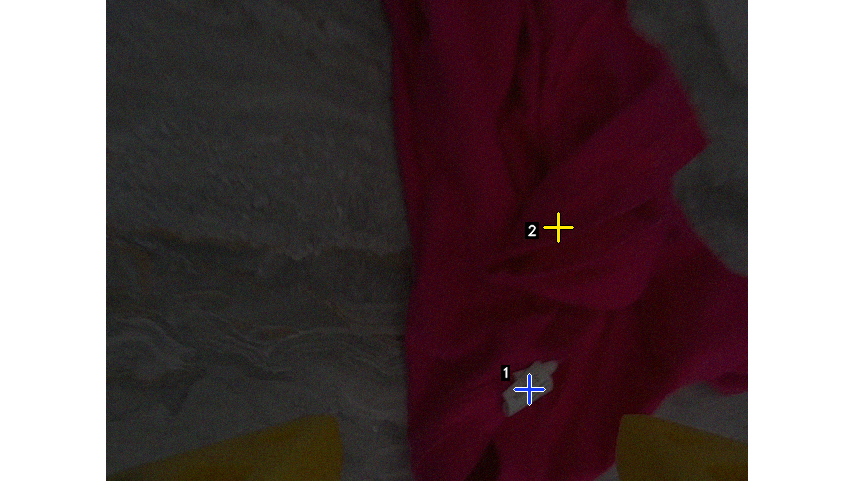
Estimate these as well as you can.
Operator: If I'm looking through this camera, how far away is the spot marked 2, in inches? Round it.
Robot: 8 inches
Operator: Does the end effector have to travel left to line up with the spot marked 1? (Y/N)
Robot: N
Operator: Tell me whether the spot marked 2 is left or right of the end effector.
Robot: right
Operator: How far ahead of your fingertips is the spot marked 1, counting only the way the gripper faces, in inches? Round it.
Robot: 3 inches
